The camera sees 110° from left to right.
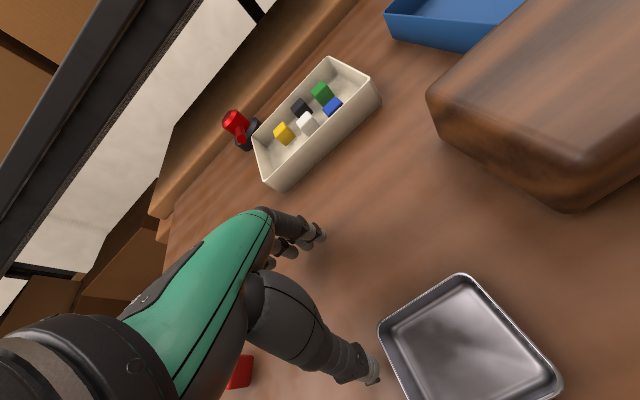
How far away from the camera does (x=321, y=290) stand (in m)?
0.212

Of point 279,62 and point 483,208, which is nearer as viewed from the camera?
point 483,208

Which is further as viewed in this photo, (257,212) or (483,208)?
(483,208)

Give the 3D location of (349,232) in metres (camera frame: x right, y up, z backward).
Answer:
(0.029, -0.032, -0.222)

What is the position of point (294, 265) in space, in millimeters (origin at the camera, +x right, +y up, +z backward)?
(-28, -72, -246)

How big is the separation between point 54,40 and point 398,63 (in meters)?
0.720

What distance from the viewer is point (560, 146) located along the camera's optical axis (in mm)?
101

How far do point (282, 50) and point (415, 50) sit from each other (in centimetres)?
35.7

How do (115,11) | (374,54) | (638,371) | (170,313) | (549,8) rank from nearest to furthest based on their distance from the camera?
(170,313)
(638,371)
(549,8)
(374,54)
(115,11)

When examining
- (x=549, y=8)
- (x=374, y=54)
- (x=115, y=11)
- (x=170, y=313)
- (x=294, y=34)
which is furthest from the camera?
(x=294, y=34)

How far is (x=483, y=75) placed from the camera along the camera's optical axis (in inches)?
5.51

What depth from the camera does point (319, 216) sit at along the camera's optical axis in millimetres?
257

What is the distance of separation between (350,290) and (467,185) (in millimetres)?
127

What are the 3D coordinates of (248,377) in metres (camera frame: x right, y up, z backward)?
(-0.067, -0.167, -0.212)

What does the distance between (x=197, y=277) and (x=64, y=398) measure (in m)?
0.039

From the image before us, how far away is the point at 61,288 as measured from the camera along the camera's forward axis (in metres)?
1.333

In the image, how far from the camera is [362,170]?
9.76 inches

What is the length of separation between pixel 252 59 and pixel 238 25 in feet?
9.244

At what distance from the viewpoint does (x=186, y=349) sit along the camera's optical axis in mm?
62

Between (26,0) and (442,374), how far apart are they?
87.1cm

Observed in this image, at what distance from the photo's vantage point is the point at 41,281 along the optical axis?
50.75 inches

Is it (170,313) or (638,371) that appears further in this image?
(638,371)

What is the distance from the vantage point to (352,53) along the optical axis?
379 millimetres
